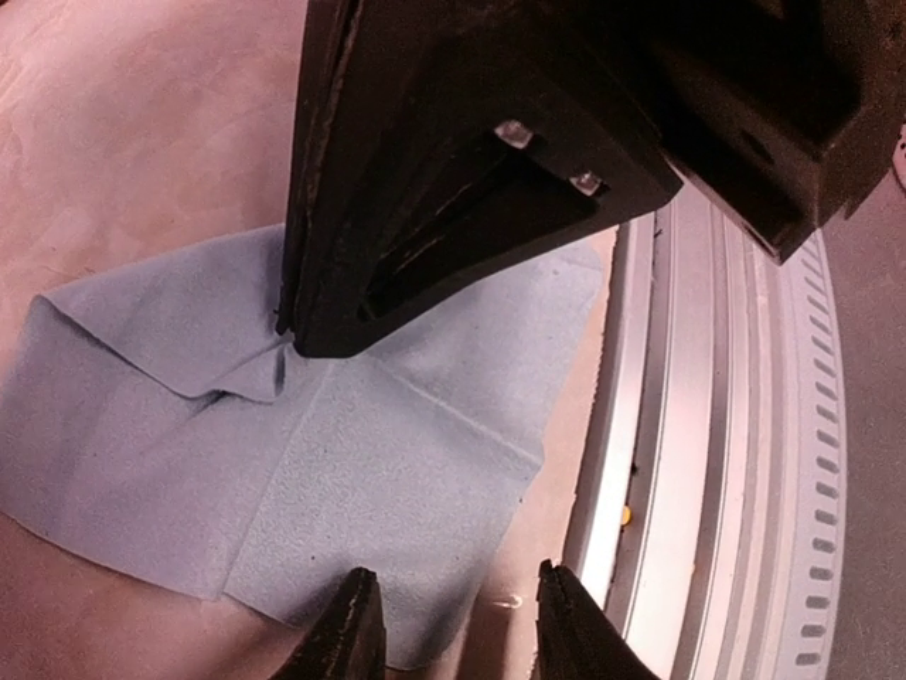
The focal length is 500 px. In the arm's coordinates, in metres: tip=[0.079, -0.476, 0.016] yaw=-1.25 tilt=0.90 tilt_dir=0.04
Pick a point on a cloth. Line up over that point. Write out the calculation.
Cloth: at (205, 461)
Where the gripper would land: (445, 584)
Offset right in the image ~ -0.054 m
Offset up in the image ~ 0.025 m
Image right, in the arm's axes = (cos(yaw), sin(yaw)) = (cos(-1.25), sin(-1.25)) = (0.315, -0.949)
Image up, in the arm's axes = (-sin(yaw), cos(yaw)) = (0.949, 0.315)
Move = offset right * image right + offset up * image up = -0.054 * (0.315, -0.949) + 0.025 * (0.949, 0.315) = (0.007, 0.059) m
Target = tip + move = (0.079, -0.476) + (0.007, 0.059) = (0.086, -0.417) m
Distance to move = sqrt(0.007**2 + 0.059**2) = 0.059 m
Lined up before moving (within 0.02 m)? 0.059 >= 0.02, so no
